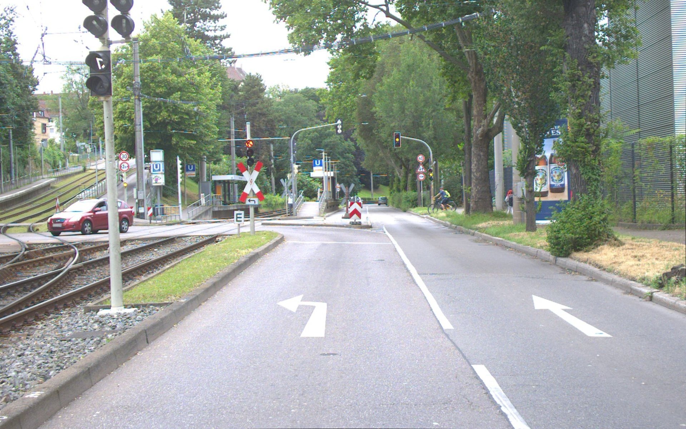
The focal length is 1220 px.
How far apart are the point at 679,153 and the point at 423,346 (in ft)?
85.9

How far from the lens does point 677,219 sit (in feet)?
122

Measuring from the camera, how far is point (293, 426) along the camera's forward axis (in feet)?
26.1

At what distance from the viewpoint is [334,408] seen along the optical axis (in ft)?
28.5

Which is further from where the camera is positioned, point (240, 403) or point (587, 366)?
point (587, 366)

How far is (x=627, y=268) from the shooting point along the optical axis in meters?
20.4

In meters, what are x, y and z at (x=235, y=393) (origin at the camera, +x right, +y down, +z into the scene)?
(-0.81, 1.39, 9.34)

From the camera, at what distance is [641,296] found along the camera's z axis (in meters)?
17.6

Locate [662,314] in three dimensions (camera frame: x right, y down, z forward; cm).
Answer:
(400, 129, 1522)

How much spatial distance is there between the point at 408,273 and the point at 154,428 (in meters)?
14.6

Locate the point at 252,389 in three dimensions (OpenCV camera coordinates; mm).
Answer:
(-676, 1367, 9425)

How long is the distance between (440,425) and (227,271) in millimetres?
13068

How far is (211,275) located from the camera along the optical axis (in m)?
20.0

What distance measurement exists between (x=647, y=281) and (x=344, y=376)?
9.39m

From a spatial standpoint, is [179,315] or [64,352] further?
[179,315]

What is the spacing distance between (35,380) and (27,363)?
4.19ft

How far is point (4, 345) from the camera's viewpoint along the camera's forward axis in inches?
507

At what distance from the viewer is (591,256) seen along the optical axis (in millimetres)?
23697

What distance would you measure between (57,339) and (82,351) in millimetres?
1914

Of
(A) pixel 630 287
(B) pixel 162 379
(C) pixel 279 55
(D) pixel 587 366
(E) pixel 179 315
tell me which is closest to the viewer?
(B) pixel 162 379

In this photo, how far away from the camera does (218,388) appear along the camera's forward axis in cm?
956

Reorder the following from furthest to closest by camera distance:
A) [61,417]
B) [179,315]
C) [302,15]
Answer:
[302,15] > [179,315] > [61,417]

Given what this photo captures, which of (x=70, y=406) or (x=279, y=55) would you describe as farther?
(x=279, y=55)
